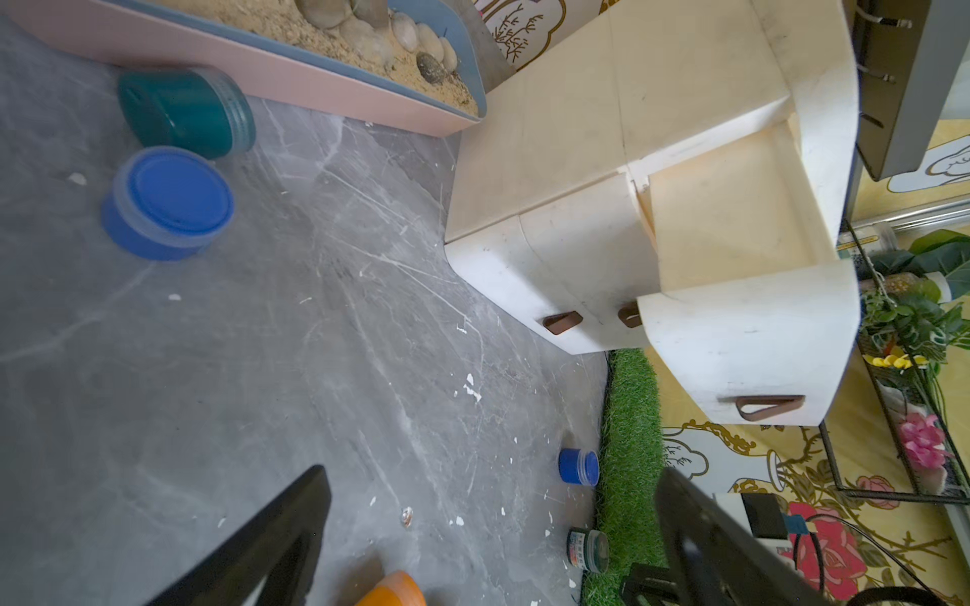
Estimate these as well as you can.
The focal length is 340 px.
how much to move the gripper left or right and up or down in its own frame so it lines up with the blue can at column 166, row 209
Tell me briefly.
It's 11.6 cm to the left and 5.9 cm up.

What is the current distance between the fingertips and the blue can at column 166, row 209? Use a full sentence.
The Euclidean distance from the gripper fingertips to the blue can at column 166, row 209 is 14.3 cm.

